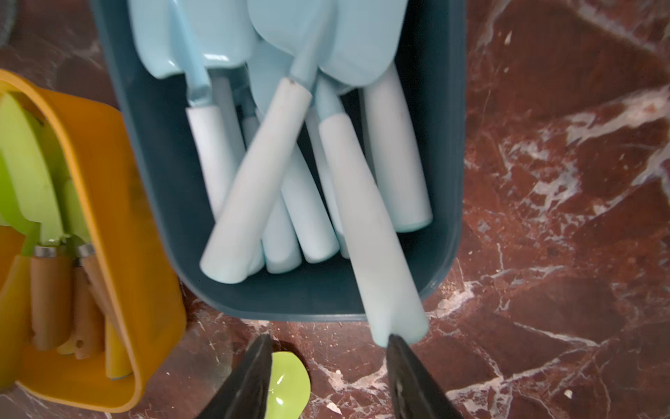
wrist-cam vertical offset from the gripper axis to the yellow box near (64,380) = down: 6 inches
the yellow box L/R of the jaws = left
